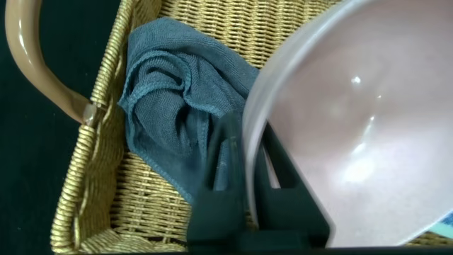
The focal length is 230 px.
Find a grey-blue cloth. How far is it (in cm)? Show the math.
Pixel: (191, 77)
Opposite edges: (139, 156), (207, 36)
Span in pixels = sqrt((207 - 139)^2 + (156 - 36)^2) = 138 px
True span: about 11.2 cm
Depth = focal length * true span / span in pixels = 230 * 11.2 / 138 = 18.7 cm
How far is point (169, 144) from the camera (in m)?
0.174
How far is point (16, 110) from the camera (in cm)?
22.3
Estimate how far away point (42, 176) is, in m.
0.208
